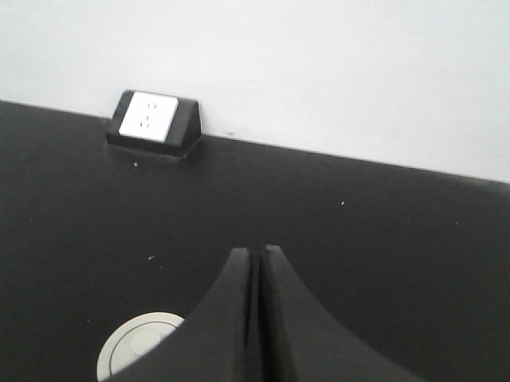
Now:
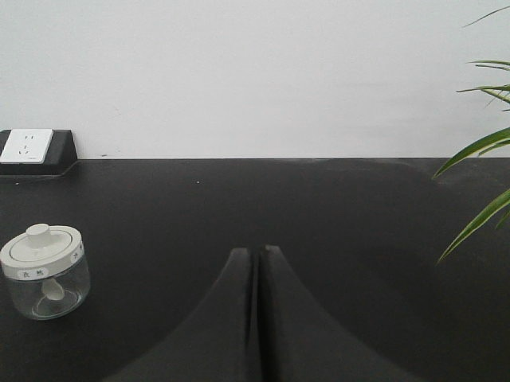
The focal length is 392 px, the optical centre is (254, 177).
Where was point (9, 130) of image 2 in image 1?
[131, 93]
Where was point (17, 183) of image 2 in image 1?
[135, 164]
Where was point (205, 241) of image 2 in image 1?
[356, 329]
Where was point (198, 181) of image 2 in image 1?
[343, 201]
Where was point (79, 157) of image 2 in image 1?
[203, 132]
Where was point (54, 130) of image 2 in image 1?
[179, 100]
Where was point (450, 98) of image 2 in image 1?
out of view
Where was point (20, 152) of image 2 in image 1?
[141, 124]
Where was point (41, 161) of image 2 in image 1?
[163, 139]
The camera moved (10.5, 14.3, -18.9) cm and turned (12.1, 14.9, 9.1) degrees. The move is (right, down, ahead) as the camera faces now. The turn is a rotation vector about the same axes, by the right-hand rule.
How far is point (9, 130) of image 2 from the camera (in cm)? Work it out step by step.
Match in image 1: (131, 93)
Lens distortion: small
Without the rotation = (131, 93) rotated by (-12.1, -14.9, -9.1) degrees = (3, 203)
Shift in y = 203 - 130 = 73 px
Pixels from centre = 203 - 177 = 26 px
Depth = (focal length * move down - pixels from centre * move ahead) / shift = (392 * 14.3 - 26 * (-18.9)) / 73 = (5605.6 - (-491.4)) / 73 = 6097 / 73 = 83.5 cm
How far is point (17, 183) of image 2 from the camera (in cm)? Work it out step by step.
Match in image 1: (135, 164)
Lens distortion: small
Without the rotation = (135, 164) rotated by (-12.1, -14.9, -9.1) degrees = (13, 282)
Shift in y = 282 - 183 = 99 px
Pixels from centre = 282 - 177 = 105 px
Depth = (focal length * move down - pixels from centre * move ahead) / shift = (392 * 14.3 - 105 * (-18.9)) / 99 = (5605.6 - (-1984.5)) / 99 = 7590.1 / 99 = 76.7 cm
